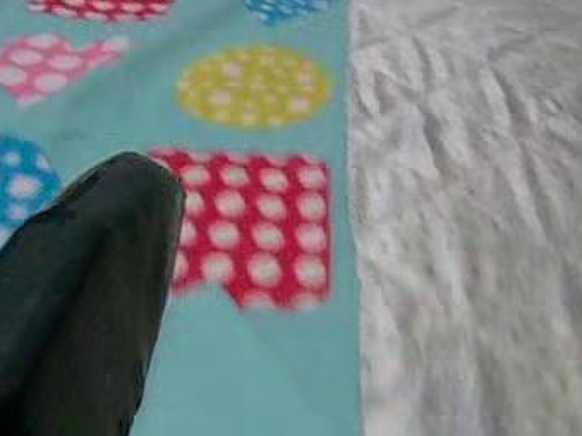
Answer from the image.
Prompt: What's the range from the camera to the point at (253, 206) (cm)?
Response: 49 centimetres.

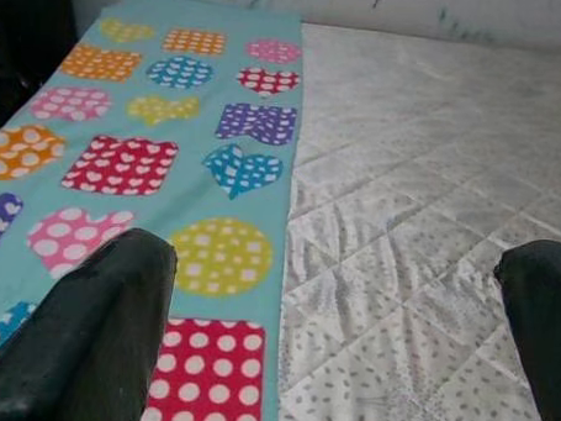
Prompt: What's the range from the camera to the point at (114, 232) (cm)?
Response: 64 centimetres.

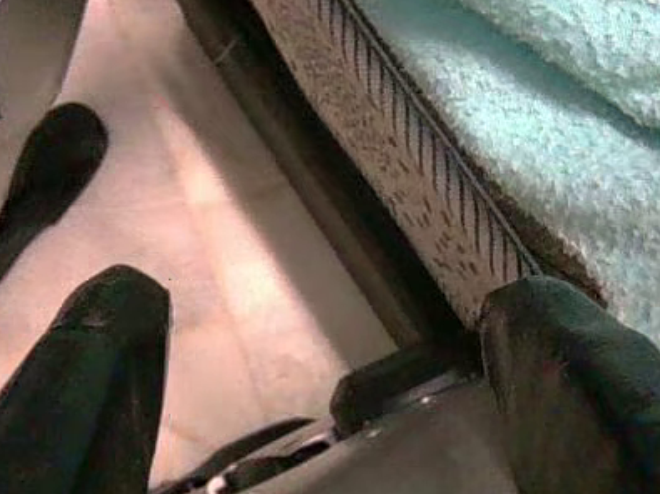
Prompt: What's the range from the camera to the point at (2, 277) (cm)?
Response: 59 centimetres.

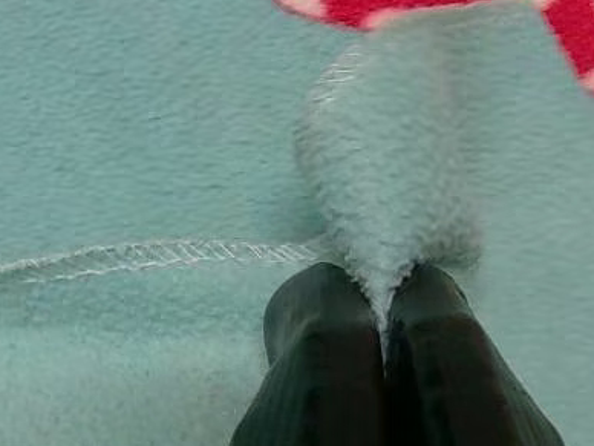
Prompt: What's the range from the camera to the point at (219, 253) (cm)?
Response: 11 centimetres.

